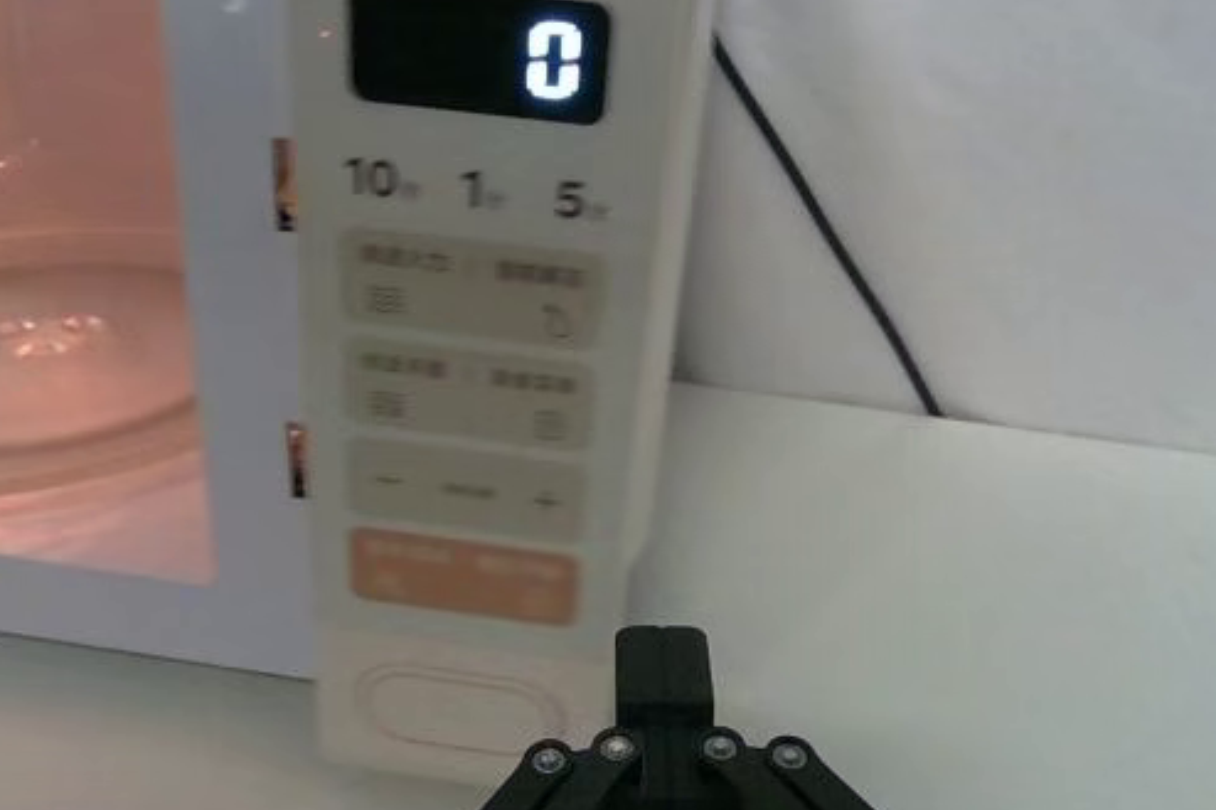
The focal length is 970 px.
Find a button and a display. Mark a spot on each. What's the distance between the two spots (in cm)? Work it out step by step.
Button: at (407, 483), depth ≈ 23.4 cm
Display: at (429, 48), depth ≈ 19.1 cm
Difference across the image ≈ 9.4 cm
Depth difference = 23.4 - 19.1 = 4.3 cm
Distance = sqrt(difference across the image^2 + depth difference^2) = sqrt(9.4^2 + 4.3^2) = 10.3 cm
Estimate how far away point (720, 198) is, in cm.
49.9
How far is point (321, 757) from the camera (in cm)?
29.8
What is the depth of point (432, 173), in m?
0.202
